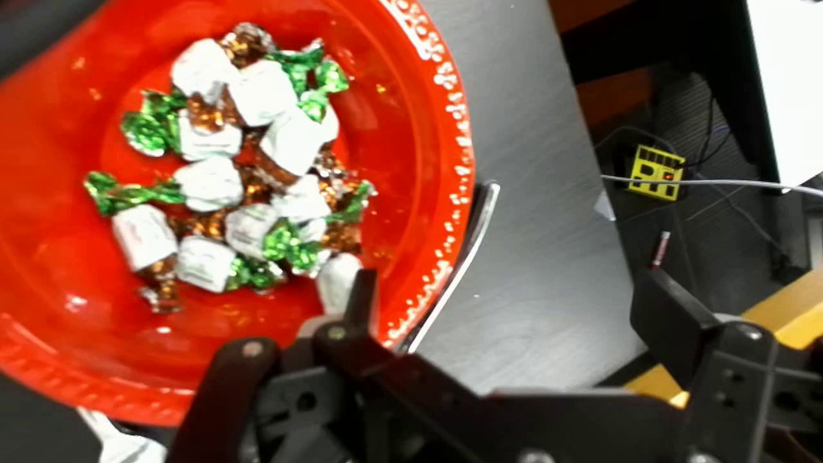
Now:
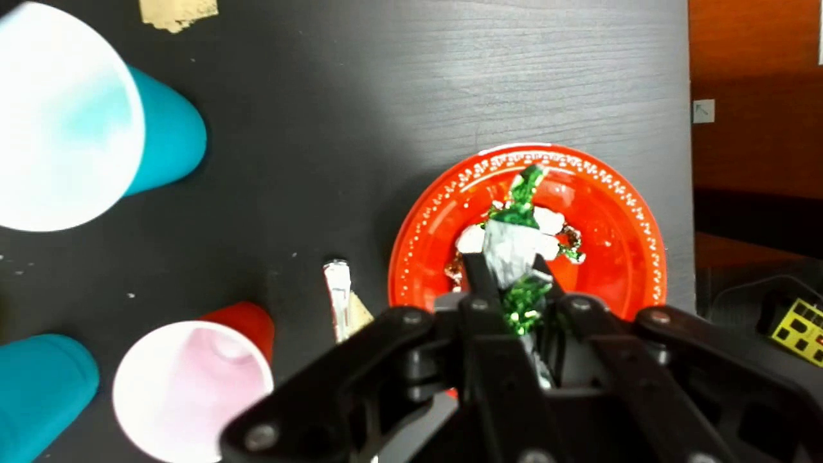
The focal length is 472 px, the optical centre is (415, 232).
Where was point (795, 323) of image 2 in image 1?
[643, 168]
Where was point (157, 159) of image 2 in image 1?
out of view
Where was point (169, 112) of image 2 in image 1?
out of view
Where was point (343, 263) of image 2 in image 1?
out of view
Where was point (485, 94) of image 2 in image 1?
out of view
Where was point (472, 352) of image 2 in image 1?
on the gripper
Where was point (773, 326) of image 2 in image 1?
[628, 177]
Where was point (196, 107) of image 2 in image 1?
out of view
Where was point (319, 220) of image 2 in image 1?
out of view
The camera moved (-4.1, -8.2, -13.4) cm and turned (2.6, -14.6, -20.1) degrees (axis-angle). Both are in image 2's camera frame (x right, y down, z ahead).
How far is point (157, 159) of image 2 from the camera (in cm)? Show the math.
Match in image 1: out of view, so can't triangulate
Depth ≈ 23.9 cm
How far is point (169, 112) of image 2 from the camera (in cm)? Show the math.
Match in image 1: out of view, so can't triangulate
Depth ≈ 25.1 cm
